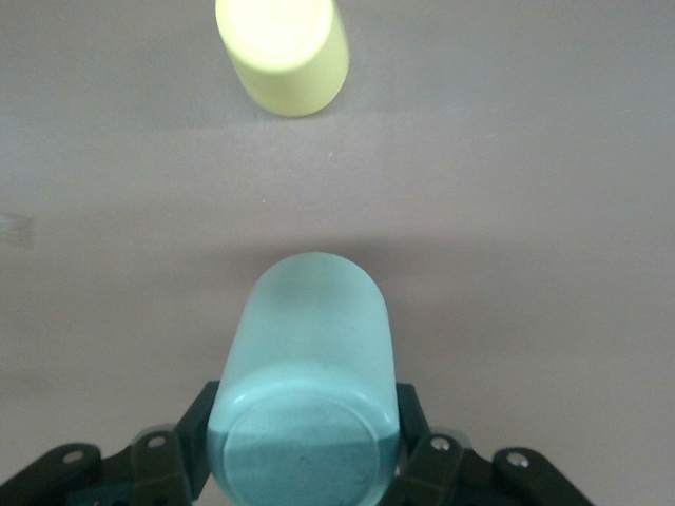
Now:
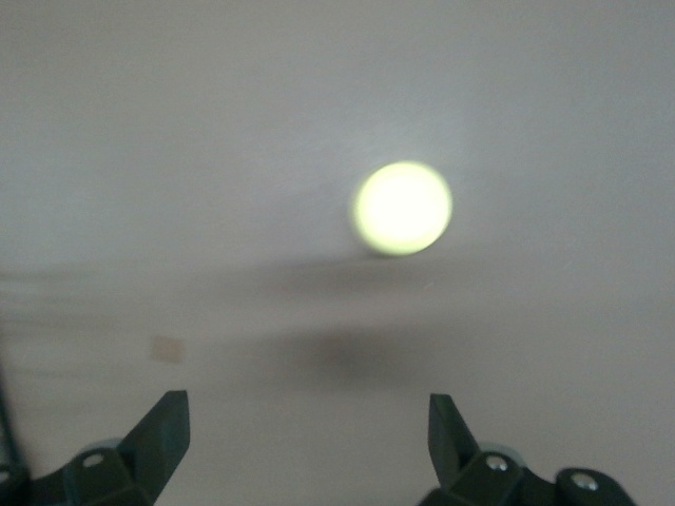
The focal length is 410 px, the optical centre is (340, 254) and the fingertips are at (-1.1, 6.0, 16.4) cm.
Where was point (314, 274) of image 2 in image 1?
[194, 137]
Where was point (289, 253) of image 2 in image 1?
[164, 110]
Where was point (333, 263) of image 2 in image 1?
[217, 123]
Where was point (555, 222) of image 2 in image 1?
[476, 82]
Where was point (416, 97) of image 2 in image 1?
out of view
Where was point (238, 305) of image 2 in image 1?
[101, 176]
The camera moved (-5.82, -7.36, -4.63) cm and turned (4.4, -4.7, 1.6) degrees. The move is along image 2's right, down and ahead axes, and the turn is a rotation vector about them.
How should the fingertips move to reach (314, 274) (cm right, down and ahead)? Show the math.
Same point in image 1: (194, 137)
Lens distortion: small
Corrected for the turn = (194, 137) rotated by (-4.4, 4.7, -1.6) degrees = (231, 176)
Parallax in y = 176 − 274 = -98 px
Pixels from centre = 176 − 254 = -78 px
Depth = (focal length × move down − pixels from centre × move ahead) / parallax = (410 × (-7.36) − (-78) × (-4.63)) / (-98) = (-3017.6 − 361.14) / (-98) = -3378.74 / (-98) = 34.5 cm
Right of the camera = (x − centre x) × depth / focal length = (314 − 340) × 34.5 / 410 = -2.2 cm
Down from the camera = (y − centre y) × depth / focal length = (274 − 254) × 34.5 / 410 = 1.7 cm
From the fingertips = (right, down, depth) − fingertips = (-2.2, 1.7, 34.5) − (-1.1, 6.0, 16.4) = (-1.1, -4.3, 18.1) cm
If I closed now, would that point be between the fingertips? no
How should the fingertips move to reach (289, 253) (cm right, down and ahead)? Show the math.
Same point in image 1: (164, 110)
Lens distortion: small
Corrected for the turn = (164, 110) rotated by (-4.4, 4.7, -1.6) degrees = (203, 153)
Parallax in y = 153 − 253 = -100 px
Pixels from centre = 153 − 254 = -101 px
Depth = (focal length × move down − pixels from centre × move ahead) / parallax = (410 × (-7.36) − (-101) × (-4.63)) / (-100) = (-3017.6 − 467.63) / (-100) = -3485.23 / (-100) = 34.9 cm
Right of the camera = (x − centre x) × depth / focal length = (289 − 340) × 34.9 / 410 = -4.3 cm
Down from the camera = (y − centre y) × depth / focal length = (253 − 254) × 34.9 / 410 = -0.1 cm
From the fingertips = (right, down, depth) − fingertips = (-4.3, -0.1, 34.9) − (-1.1, 6.0, 16.4) = (-3.2, -6.1, 18.5) cm
If I closed now, would that point be between the fingertips? no
